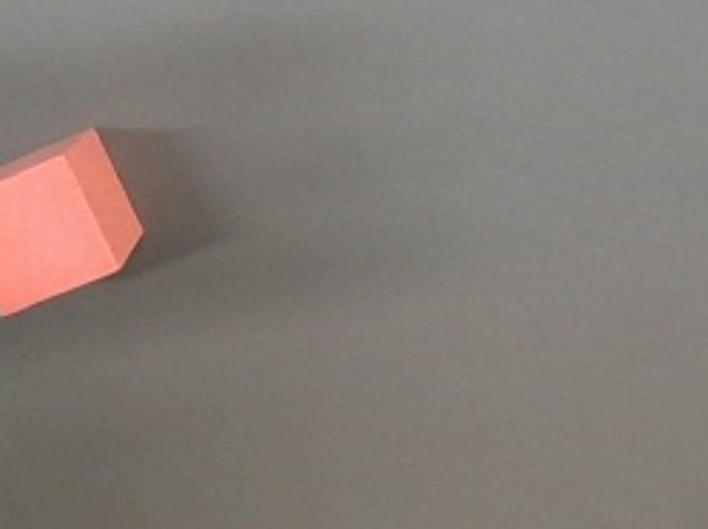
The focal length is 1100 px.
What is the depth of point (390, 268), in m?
0.572
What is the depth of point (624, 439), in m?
0.606
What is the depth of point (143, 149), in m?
0.549
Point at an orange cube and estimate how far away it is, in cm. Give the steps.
Position in the image: (49, 226)
Endpoints: (17, 163), (76, 289)
Apparent span = √((76 - 17)² + (289 - 163)²) = 139 px
Actual span ≈ 6.3 cm
Depth = focal length · actual span / apparent span = 1100 · 6.3 / 139 = 49.9 cm
